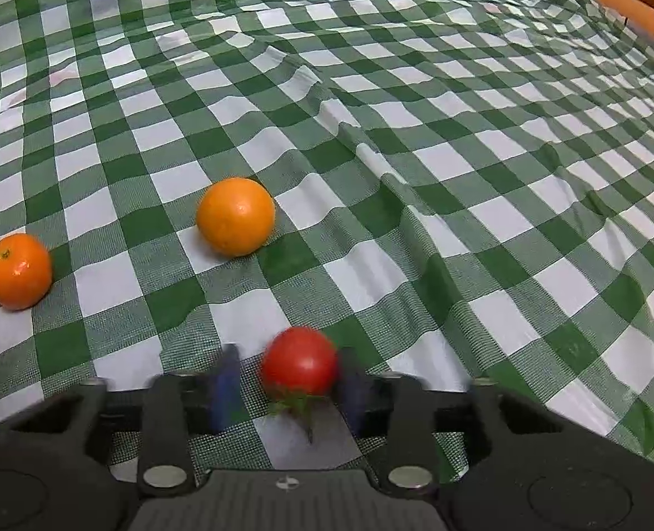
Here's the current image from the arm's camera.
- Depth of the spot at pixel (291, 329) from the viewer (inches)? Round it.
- 6 in
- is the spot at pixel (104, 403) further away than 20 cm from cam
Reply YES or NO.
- NO
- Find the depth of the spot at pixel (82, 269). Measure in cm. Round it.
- 20 cm
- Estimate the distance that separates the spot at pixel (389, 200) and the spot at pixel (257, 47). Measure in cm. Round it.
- 24 cm
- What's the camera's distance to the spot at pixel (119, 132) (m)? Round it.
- 0.28 m
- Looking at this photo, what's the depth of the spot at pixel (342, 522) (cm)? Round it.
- 5 cm
